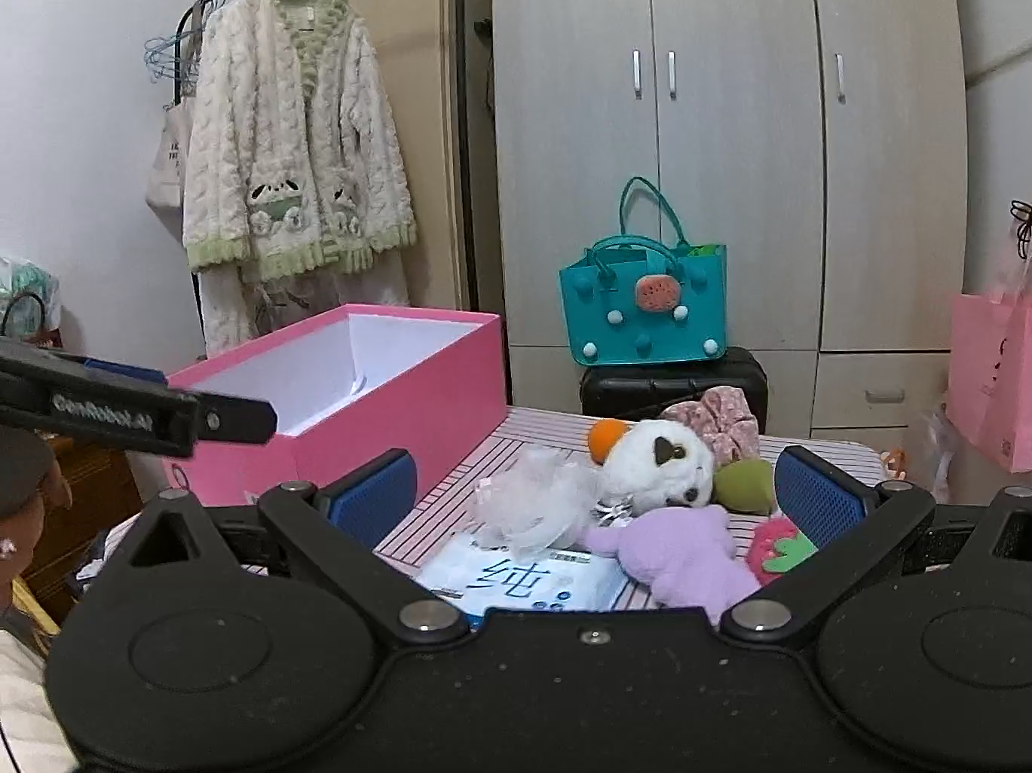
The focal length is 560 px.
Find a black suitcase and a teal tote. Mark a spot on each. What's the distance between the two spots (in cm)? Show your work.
Black suitcase: at (672, 385), depth: about 101.0 cm
Teal tote: at (639, 309), depth: about 102.9 cm
Gap in the image plane: about 15.0 cm
Depth gap = 102.9 - 101.0 = 1.9 cm
Total distance = sqrt(gap in the image plane^2 + depth gap^2) = sqrt(15.0^2 + 1.9^2) = 15.1 cm
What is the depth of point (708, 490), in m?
0.375
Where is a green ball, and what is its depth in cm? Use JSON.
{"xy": [742, 484], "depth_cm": 39.2}
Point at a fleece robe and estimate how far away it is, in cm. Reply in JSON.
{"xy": [294, 160], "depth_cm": 98.8}
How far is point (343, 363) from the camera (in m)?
0.601
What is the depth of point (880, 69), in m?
0.979
